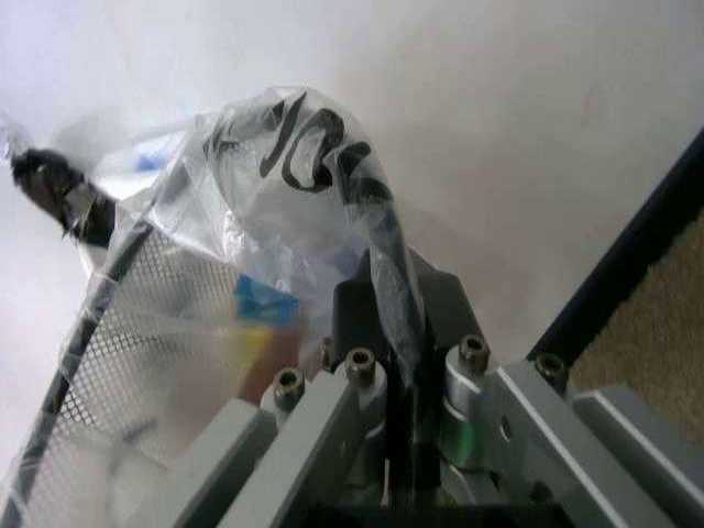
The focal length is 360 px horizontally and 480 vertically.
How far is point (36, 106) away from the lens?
0.349 m

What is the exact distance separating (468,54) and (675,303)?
28.7 cm

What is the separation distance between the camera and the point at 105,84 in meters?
0.341

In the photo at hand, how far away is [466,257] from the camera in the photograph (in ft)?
1.304

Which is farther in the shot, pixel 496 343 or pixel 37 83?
pixel 496 343

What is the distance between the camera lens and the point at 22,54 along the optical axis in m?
0.334

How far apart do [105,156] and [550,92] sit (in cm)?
44.7

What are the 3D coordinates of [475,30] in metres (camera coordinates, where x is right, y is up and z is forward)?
(0.115, 0.161, 0.322)

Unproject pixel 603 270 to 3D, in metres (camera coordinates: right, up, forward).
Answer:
(0.283, -0.003, 0.394)

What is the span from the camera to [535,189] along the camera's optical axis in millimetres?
371

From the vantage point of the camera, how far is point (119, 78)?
0.339 metres

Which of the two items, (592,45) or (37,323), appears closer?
(592,45)

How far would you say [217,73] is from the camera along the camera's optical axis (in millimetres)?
336

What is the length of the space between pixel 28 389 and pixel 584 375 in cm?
71.7

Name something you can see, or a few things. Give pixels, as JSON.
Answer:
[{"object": "garbage bag", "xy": [297, 165]}]

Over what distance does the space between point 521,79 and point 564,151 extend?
74mm

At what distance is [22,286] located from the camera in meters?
0.420
